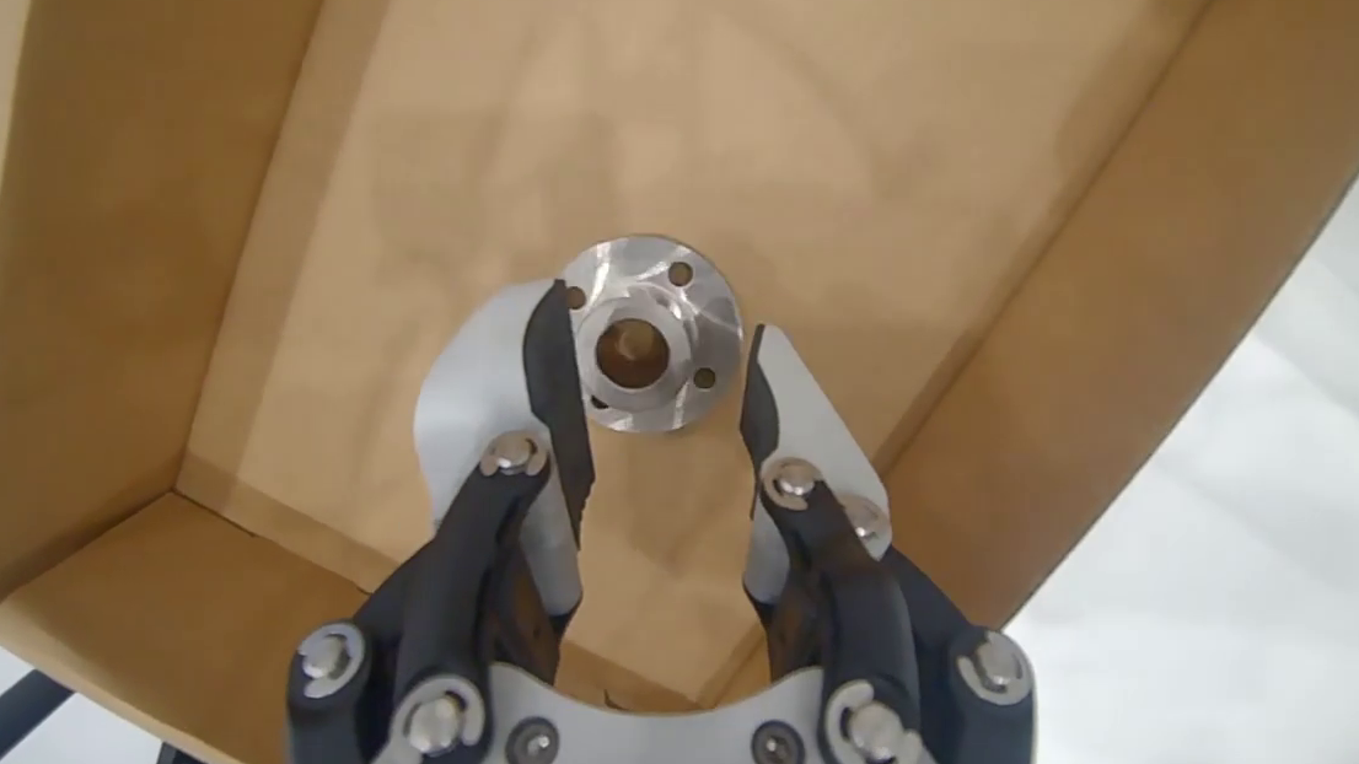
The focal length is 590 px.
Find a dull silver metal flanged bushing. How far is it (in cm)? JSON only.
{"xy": [655, 319], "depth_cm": 15.6}
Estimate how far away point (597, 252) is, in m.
0.15
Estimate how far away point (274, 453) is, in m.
0.18
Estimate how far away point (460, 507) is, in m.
0.09
